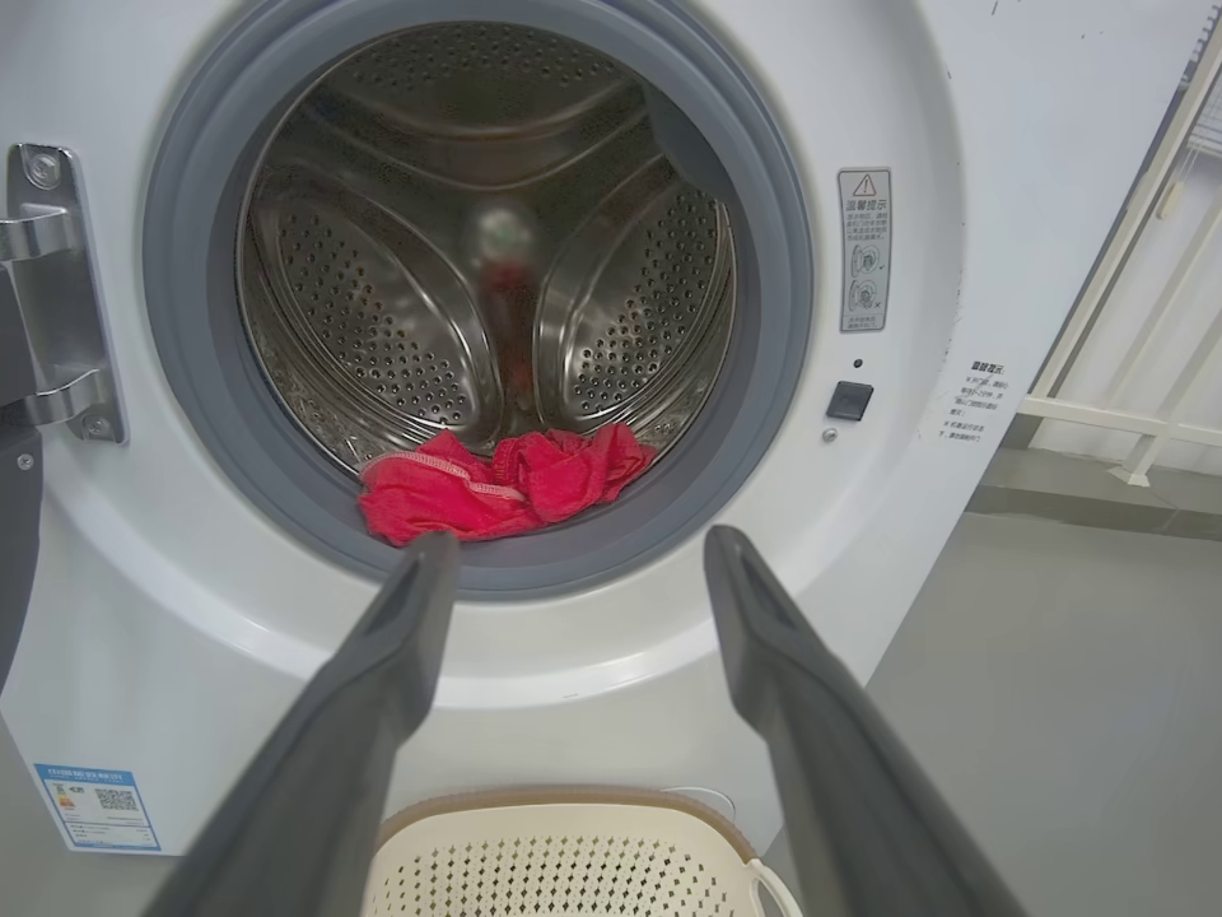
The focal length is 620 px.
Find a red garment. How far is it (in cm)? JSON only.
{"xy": [559, 473], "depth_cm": 42.6}
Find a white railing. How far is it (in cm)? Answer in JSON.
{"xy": [1052, 405], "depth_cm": 121.3}
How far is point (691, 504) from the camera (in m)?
0.37
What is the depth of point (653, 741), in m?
0.45
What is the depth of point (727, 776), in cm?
47.9
